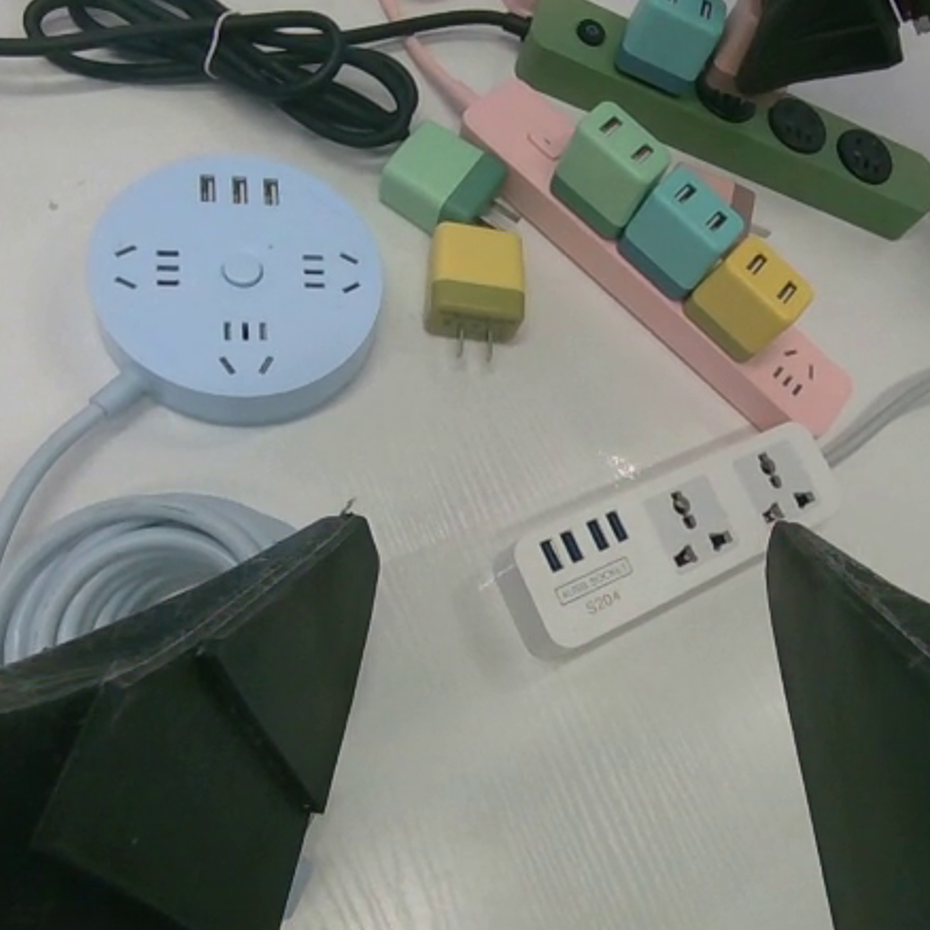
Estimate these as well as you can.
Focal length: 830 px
Would you agree or disagree with calling it a mistake to say the green power strip is right of the gripper from the camera's view? Answer: disagree
Imagine arms parked at each side of the frame. Which arm, left or right, would need to stretch more to reach the plug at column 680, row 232? Answer: left
